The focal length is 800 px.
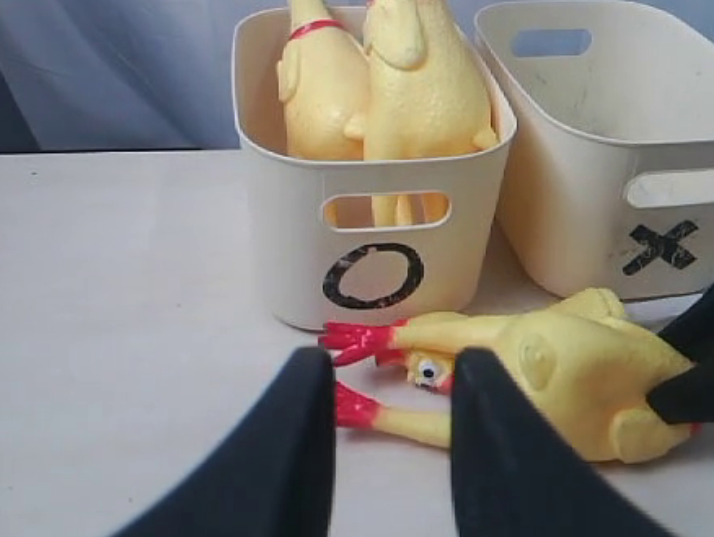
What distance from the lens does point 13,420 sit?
493 millimetres

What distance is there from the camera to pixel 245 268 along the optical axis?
60.6 cm

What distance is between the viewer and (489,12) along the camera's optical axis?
2.168 ft

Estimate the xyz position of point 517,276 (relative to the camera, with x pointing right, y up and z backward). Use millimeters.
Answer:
(122, -6, -609)

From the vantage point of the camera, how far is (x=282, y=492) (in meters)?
0.081

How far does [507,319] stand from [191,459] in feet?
0.655

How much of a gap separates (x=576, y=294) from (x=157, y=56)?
579 millimetres

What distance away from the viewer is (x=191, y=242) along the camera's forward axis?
0.628 metres

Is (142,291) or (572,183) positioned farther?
(142,291)

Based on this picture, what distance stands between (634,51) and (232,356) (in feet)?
1.453

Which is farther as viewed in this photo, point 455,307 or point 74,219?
point 74,219

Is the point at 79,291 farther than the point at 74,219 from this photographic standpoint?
No

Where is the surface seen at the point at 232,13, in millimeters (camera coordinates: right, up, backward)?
(-130, 265, -822)

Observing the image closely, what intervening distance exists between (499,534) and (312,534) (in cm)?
2.7

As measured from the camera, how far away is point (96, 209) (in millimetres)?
659

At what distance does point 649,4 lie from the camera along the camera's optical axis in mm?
832

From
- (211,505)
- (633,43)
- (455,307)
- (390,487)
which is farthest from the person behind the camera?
(633,43)

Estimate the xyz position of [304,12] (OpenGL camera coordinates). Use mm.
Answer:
(-41, 198, -609)

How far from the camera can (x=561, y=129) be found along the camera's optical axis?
50.1cm

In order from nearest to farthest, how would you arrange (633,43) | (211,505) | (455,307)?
(211,505) → (455,307) → (633,43)

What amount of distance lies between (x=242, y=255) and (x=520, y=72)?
0.992 ft

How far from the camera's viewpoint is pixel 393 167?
17.93 inches

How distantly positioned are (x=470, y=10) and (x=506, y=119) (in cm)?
36.2
